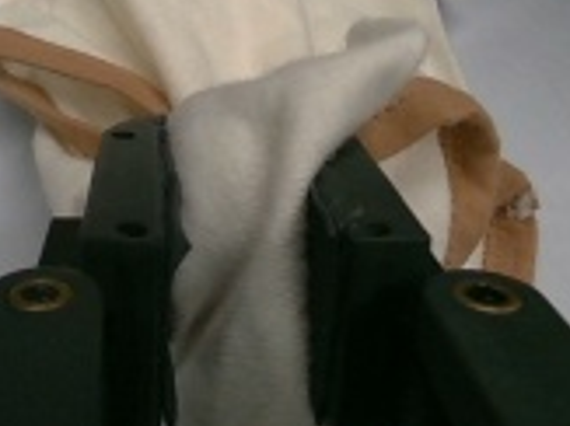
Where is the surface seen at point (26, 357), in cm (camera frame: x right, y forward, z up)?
(-2.2, 6.3, -1.2)

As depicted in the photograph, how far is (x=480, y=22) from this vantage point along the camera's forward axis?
9.23 inches

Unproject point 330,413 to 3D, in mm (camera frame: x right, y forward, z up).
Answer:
(5, 90, -23)

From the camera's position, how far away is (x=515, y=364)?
68 mm

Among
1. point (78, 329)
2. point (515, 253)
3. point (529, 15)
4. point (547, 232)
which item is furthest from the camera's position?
point (529, 15)

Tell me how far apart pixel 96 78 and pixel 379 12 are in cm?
8.8

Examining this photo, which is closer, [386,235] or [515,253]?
[386,235]

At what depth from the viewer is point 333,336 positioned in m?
0.086

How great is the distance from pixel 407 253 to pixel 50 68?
0.319 ft

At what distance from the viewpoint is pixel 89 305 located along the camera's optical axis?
71 millimetres

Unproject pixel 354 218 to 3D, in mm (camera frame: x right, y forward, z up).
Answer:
(7, 86, 0)

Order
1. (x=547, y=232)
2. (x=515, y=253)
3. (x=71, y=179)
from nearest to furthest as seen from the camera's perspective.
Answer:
(x=71, y=179) < (x=515, y=253) < (x=547, y=232)

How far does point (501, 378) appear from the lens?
66 millimetres

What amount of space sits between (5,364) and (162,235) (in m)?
0.024

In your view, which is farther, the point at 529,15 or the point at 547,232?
the point at 529,15

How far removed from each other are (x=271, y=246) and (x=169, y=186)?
0.051 feet

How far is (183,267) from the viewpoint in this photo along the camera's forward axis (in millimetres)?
98

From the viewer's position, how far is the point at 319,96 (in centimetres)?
10.2

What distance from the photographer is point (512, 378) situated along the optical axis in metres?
0.066

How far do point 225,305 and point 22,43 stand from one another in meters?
0.088

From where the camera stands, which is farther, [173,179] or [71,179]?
[71,179]

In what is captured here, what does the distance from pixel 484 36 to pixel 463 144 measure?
103 mm

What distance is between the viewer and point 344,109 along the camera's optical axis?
104 millimetres
